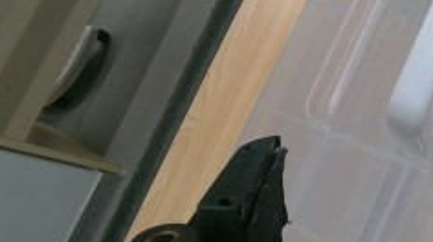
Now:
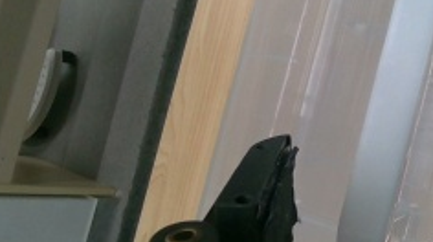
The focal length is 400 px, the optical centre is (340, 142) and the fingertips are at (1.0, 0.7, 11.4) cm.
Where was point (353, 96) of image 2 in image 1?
[382, 89]
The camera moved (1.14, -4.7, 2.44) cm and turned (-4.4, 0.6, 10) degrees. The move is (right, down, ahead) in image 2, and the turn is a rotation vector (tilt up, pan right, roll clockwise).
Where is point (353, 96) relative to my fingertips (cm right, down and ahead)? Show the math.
Match in image 1: (382, 89)
Lens distortion: small
Corrected for the turn = (382, 89) rotated by (4.4, -0.6, -10) degrees = (366, 51)
Shift in y = 51 - 96 = -45 px
Pixels from centre = 51 - 142 = -91 px
Depth = (focal length · move down - pixels from centre · move ahead) / shift = (400 · (-4.7) - (-91) · 2.44) / (-45) = (-1880 - (-222.04)) / (-45) = -1657.96 / (-45) = 36.8 cm
Right of the camera = (x - centre x) · depth / focal length = (353 - 340) · 36.8 / 400 = 1.2 cm
Down from the camera = (y - centre y) · depth / focal length = (96 - 142) · 36.8 / 400 = -4.2 cm
Offset = (right, down, depth) - fingertips = (1.2, -4.2, 36.8) - (1.0, 0.7, 11.4) = (0.2, -4.9, 25.4) cm
Would the fingertips close on that exact spot? no
